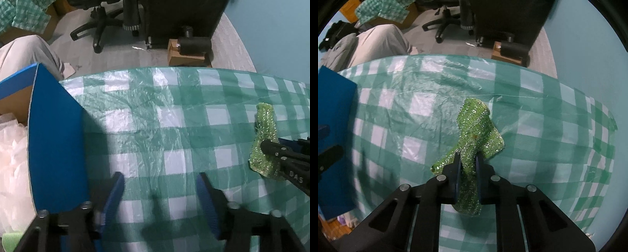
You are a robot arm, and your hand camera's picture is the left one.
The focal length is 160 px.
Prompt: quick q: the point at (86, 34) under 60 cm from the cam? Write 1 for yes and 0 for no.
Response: 0

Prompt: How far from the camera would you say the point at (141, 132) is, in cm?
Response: 19.4 cm

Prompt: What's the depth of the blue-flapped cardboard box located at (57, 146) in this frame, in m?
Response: 0.117 m

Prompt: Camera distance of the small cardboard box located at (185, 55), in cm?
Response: 95.2 cm

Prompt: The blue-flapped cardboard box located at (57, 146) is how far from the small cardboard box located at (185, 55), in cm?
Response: 101.1 cm

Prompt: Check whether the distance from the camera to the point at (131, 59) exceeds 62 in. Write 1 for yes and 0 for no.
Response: 0

